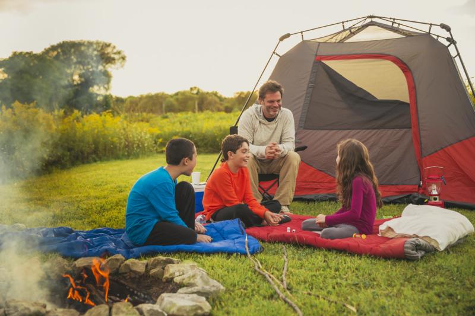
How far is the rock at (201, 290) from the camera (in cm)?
206.2
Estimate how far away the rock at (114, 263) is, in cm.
240.4
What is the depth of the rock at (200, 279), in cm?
217.0
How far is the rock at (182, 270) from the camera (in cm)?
229.1
